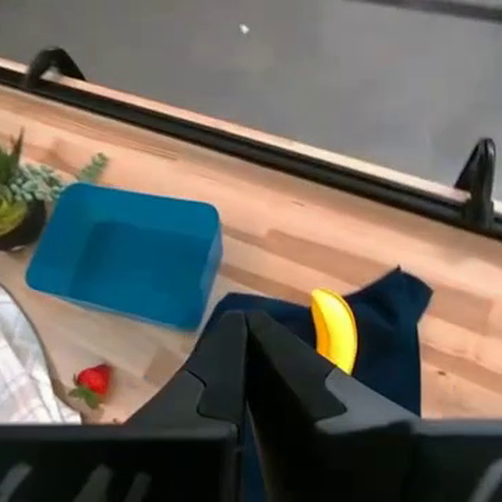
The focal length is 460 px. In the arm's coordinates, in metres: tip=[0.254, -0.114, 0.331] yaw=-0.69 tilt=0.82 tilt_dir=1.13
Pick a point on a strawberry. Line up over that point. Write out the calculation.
Strawberry: pixel (92, 378)
Where the gripper would land: (314, 425)
Error right in the image ~ -0.207 m
Error up in the image ~ 0.044 m
Image right, in the arm's axes = (cos(yaw), sin(yaw)) = (cos(-0.69), sin(-0.69)) = (0.771, -0.637)
Image up, in the arm's axes = (-sin(yaw), cos(yaw)) = (0.637, 0.771)
Move = error right * image right + error up * image up = -0.207 * (0.771, -0.637) + 0.044 * (0.637, 0.771) = (-0.132, 0.166) m
New position = tip + move = (0.254, -0.114) + (-0.132, 0.166) = (0.122, 0.052) m
Distance to move = sqrt((-0.132)**2 + 0.166**2) = 0.212 m
Lined up before moving (within 0.02 m)? 0.212 >= 0.02, so no
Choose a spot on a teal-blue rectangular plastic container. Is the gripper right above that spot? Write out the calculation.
Teal-blue rectangular plastic container: pixel (127, 258)
Where the gripper would land: (314, 425)
Error right in the image ~ -0.193 m
Error up in the image ~ 0.184 m
Image right, in the arm's axes = (cos(yaw), sin(yaw)) = (cos(-0.69), sin(-0.69)) = (0.771, -0.637)
Image up, in the arm's axes = (-sin(yaw), cos(yaw)) = (0.637, 0.771)
Move = error right * image right + error up * image up = -0.193 * (0.771, -0.637) + 0.184 * (0.637, 0.771) = (-0.032, 0.265) m
New position = tip + move = (0.254, -0.114) + (-0.032, 0.265) = (0.222, 0.151) m
Distance to move = sqrt((-0.032)**2 + 0.265**2) = 0.267 m
Lined up (within 0.02 m)? 0.267 >= 0.02, so no
